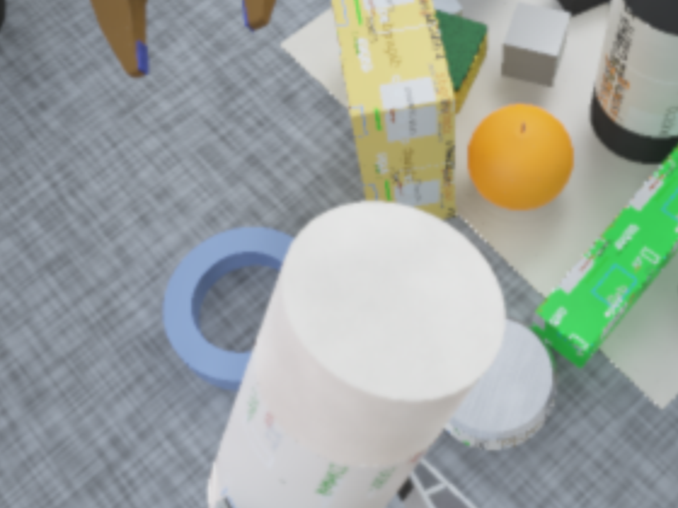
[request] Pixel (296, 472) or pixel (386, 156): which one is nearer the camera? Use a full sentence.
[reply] Checking pixel (296, 472) against pixel (386, 156), the one with less depth is pixel (296, 472).
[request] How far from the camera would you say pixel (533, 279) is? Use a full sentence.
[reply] From where the picture was taken, pixel (533, 279) is about 27.1in away.
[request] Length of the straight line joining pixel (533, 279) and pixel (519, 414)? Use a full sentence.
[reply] The real-world distance between pixel (533, 279) and pixel (519, 414) is approximately 4.5in.
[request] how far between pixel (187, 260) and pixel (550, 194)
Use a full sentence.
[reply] In the real scene, pixel (187, 260) and pixel (550, 194) are separated by 10.3in, point to point.
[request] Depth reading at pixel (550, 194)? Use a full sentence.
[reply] Judging by eye, pixel (550, 194) is 26.4in from the camera.
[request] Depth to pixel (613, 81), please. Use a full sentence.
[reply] From the lens, pixel (613, 81) is about 25.9in away.
